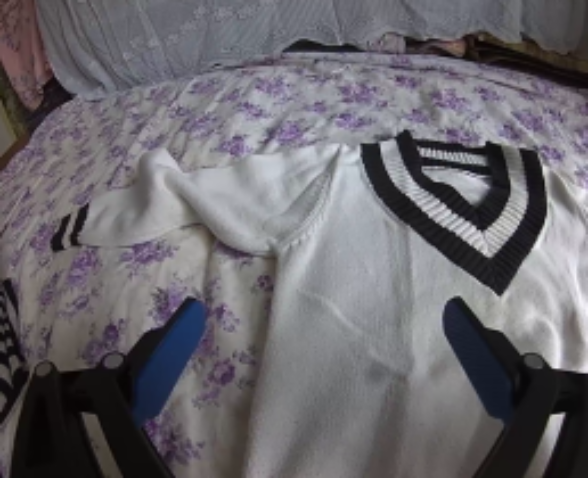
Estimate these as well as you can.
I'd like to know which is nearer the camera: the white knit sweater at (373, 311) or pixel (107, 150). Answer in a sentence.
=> The white knit sweater at (373, 311) is the nearer one.
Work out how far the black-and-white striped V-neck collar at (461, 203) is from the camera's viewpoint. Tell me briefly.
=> About 238 millimeters from the camera.
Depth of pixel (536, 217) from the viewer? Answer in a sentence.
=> I'd estimate 206 millimeters.
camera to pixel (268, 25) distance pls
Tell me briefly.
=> 569 millimeters.
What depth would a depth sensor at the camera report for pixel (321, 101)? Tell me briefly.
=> 449 millimeters, roughly.
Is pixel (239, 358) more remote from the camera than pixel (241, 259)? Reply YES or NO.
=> NO
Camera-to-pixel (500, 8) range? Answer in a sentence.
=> It's roughly 358 millimeters from the lens.
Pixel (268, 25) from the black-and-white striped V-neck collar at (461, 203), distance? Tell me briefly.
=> 638 millimeters
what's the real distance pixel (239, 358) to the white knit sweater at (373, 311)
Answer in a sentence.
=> I'd say 100 millimeters.
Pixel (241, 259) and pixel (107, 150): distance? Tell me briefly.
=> Around 392 millimeters, point to point.
